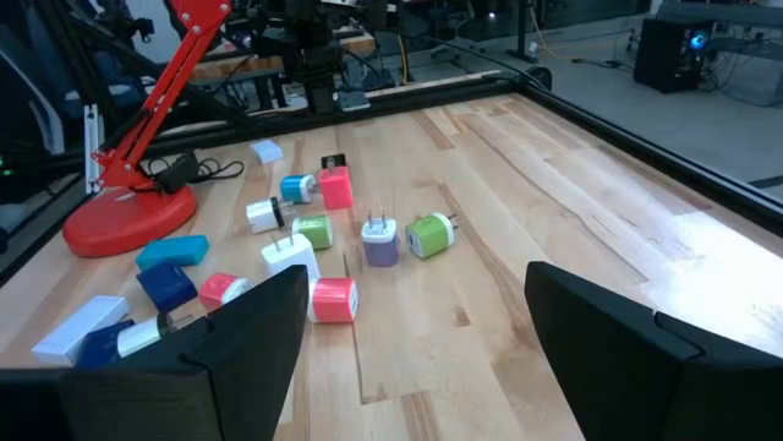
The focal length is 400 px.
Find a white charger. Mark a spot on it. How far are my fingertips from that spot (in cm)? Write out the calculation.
Where the fingertips would meet: at (429, 285), depth ≈ 10.9 cm
White charger: at (289, 251), depth ≈ 33.6 cm
Ahead = object depth - fingertip depth = 33.6 - 10.9 = 22.7 cm
Right of the fingertips ≈ -9.6 cm
Down from the fingertips ≈ 1.0 cm
Total distance = sqrt(ahead^2 + right^2 + down^2) = sqrt(22.7^2 + (-9.6)^2 + 1.0^2) = 24.7 cm
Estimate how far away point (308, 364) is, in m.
0.28
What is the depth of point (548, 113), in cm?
63.7
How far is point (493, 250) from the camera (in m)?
0.36
